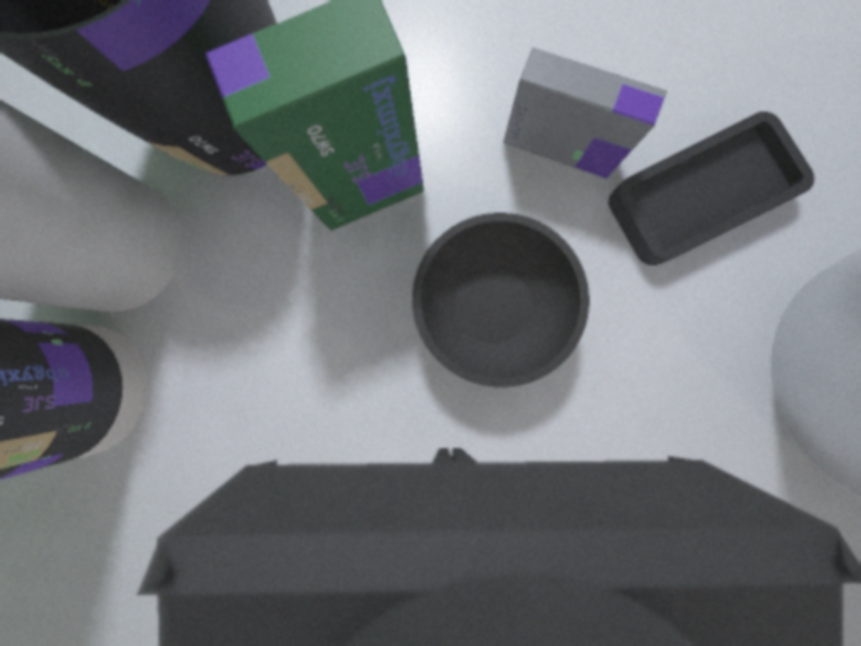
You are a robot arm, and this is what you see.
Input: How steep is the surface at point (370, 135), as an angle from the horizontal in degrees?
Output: Approximately 90°.
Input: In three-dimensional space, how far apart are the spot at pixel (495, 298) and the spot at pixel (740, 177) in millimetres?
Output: Approximately 140 millimetres.
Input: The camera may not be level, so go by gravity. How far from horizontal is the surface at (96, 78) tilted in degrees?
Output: Approximately 89°.
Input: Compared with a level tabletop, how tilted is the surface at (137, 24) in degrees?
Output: Approximately 89°.
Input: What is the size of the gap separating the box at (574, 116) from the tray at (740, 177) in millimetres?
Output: Approximately 7 millimetres.
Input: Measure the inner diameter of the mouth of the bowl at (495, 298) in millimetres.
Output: Approximately 72 millimetres.
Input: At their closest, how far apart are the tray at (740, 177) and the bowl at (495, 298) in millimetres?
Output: Approximately 40 millimetres.
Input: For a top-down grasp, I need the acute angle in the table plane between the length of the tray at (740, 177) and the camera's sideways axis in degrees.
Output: Approximately 26°.
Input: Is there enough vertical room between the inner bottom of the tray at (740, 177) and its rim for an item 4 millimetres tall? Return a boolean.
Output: True
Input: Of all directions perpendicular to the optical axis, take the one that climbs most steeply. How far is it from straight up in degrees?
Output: Approximately 84°.
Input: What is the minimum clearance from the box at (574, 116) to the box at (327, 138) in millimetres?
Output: Approximately 49 millimetres.
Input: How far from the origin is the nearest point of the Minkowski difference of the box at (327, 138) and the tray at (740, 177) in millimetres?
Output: Approximately 98 millimetres.
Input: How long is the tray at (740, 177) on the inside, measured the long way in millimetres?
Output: Approximately 78 millimetres.
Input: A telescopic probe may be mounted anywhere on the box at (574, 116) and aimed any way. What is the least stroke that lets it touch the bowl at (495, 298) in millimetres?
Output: Approximately 46 millimetres.
